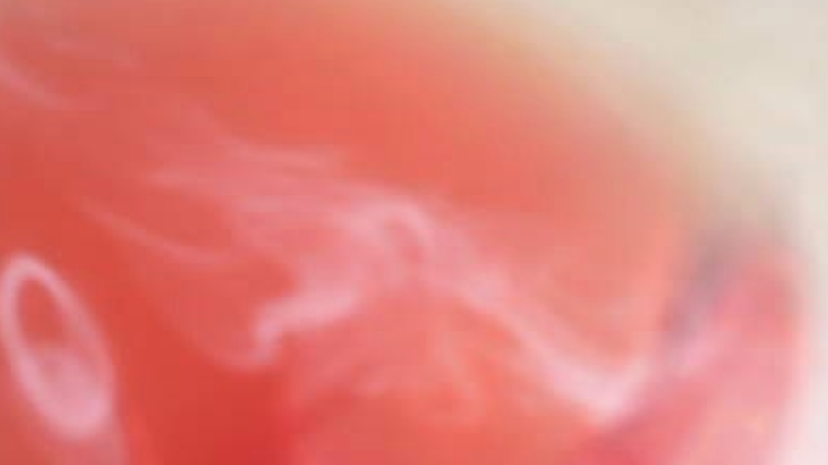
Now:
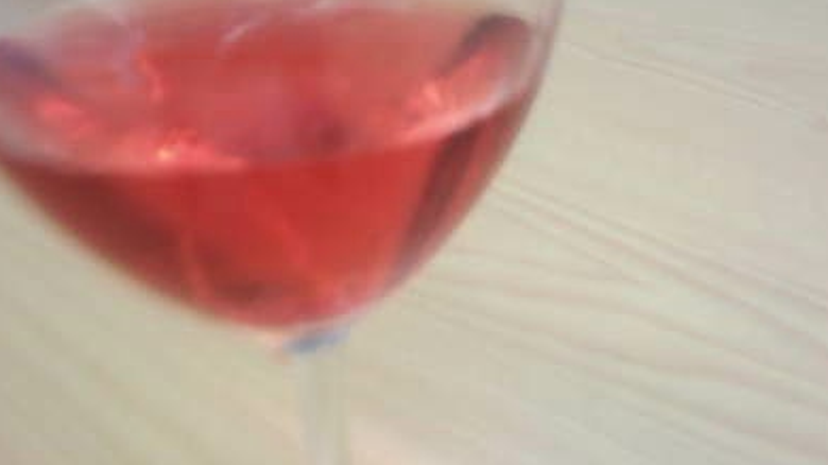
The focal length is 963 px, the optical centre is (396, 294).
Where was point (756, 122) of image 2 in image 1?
out of view
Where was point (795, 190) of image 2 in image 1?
out of view
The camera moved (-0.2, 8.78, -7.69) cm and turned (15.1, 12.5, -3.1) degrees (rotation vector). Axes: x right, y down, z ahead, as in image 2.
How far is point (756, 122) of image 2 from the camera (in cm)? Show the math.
Same point in image 1: out of view, so can't triangulate
Depth ≈ 38.2 cm
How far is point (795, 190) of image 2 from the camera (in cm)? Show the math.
Same point in image 1: out of view, so can't triangulate
Depth ≈ 33.9 cm
